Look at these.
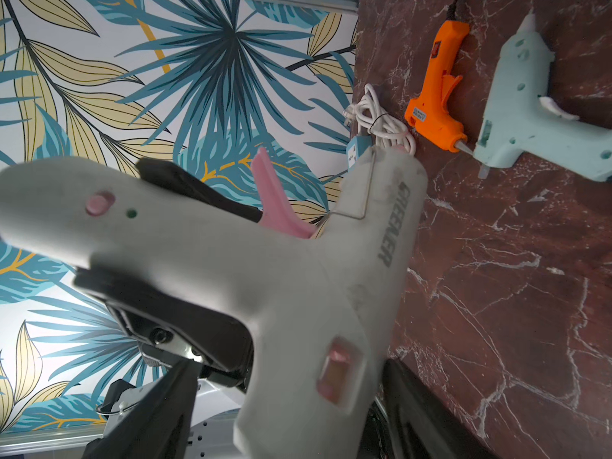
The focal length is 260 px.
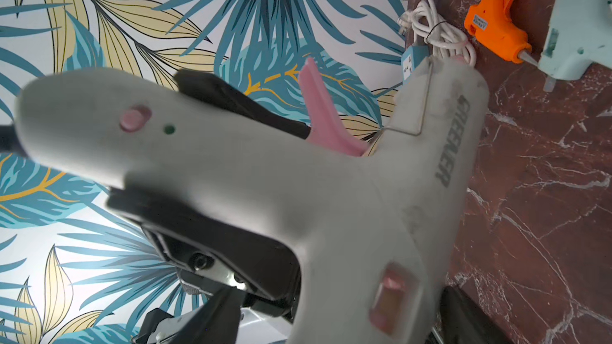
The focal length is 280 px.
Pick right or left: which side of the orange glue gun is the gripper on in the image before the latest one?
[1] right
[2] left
2

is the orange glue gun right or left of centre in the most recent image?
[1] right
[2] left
1

